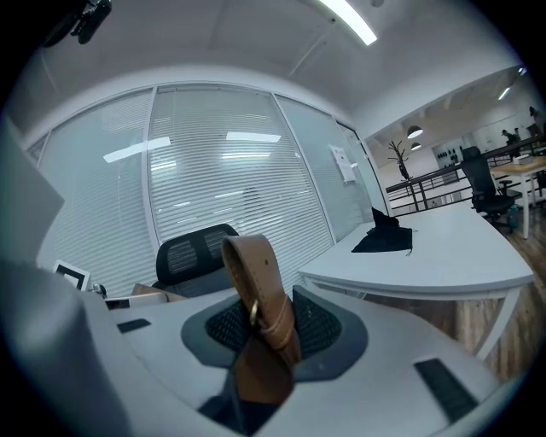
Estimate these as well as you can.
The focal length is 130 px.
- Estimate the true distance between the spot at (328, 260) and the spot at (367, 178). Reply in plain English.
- Approximately 179.2 cm.
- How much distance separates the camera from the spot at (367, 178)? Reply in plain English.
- Roughly 175.6 cm.
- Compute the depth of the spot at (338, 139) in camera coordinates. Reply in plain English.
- 146.4 cm.
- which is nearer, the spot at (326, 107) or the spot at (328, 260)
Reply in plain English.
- The closer one is the spot at (328, 260).
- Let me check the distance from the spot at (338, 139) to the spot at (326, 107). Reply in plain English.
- I get 70.5 cm.
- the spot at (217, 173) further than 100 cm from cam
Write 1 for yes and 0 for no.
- 0
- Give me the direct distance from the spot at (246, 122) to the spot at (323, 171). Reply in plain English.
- The distance is about 77.6 cm.
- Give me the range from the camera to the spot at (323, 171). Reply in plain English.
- Estimated at 111.0 cm.
